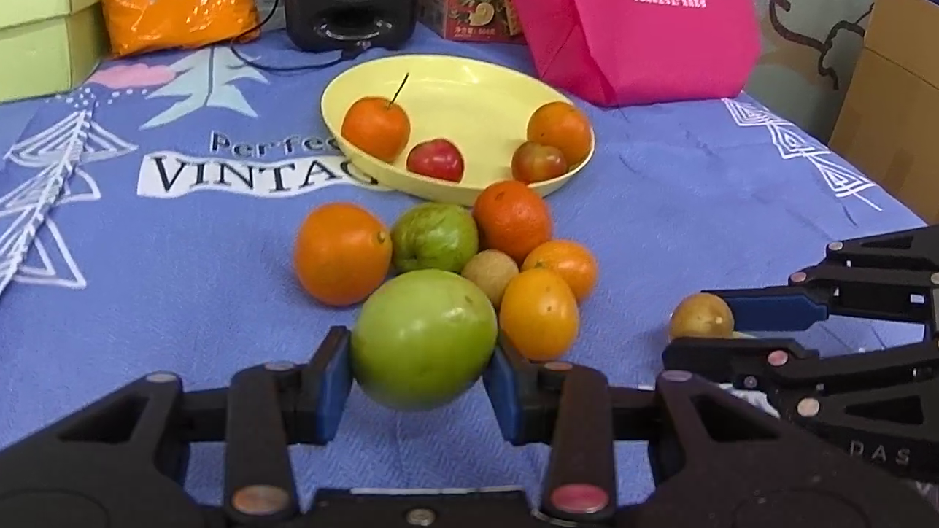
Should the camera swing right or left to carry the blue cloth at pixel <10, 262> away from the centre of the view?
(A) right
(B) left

(A) right

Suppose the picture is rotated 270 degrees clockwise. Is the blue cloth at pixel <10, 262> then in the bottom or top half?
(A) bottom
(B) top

(A) bottom

